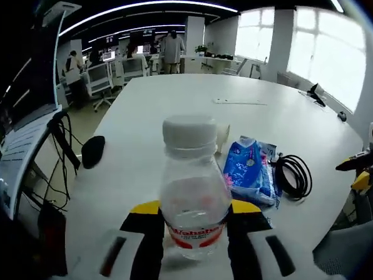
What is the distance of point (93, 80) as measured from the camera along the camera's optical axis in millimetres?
1813

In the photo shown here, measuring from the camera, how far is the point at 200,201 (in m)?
0.075

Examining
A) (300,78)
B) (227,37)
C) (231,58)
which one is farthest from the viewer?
(227,37)

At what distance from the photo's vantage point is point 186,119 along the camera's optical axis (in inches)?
2.70

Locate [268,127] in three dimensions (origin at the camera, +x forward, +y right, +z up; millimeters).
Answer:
(391, 282, 45)

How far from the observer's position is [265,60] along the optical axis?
8.414ft

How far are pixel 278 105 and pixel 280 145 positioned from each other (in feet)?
1.275

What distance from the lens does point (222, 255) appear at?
133mm

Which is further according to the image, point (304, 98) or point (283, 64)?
point (283, 64)

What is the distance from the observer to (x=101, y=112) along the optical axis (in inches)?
81.56

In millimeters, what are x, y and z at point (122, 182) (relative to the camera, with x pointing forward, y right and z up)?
(234, -130, -84)

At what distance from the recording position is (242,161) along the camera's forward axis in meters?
0.247

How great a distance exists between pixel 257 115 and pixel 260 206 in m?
0.375

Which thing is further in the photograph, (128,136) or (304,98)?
(304,98)

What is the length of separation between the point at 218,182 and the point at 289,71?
3.302 meters

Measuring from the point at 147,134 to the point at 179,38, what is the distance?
2716mm

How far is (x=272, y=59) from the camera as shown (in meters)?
2.322

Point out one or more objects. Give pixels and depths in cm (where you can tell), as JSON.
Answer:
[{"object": "table", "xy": [179, 101], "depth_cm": 52.3}, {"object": "clear plastic bottle", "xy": [193, 194]}]
